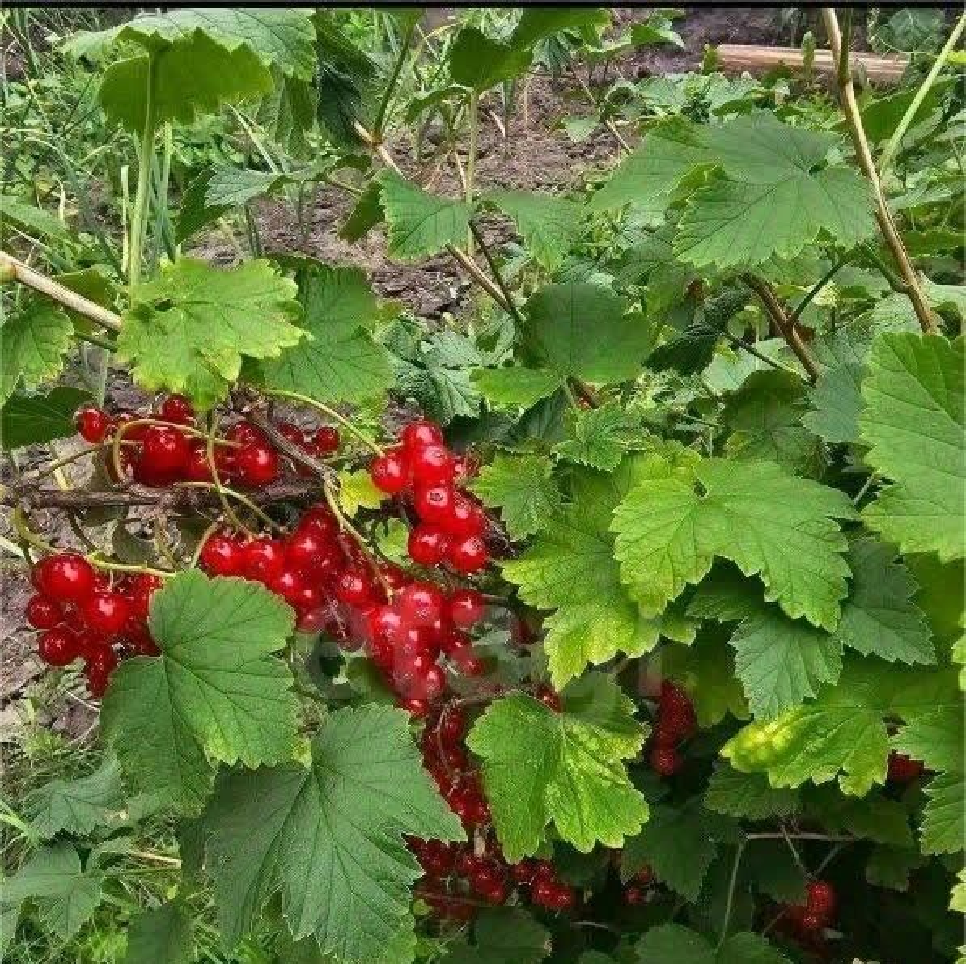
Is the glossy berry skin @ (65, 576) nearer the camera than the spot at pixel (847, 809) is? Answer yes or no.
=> yes
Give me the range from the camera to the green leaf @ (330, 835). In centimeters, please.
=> 32.1 centimeters
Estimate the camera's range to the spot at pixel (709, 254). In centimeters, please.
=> 32.6 centimeters
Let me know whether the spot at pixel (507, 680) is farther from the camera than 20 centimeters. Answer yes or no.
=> yes
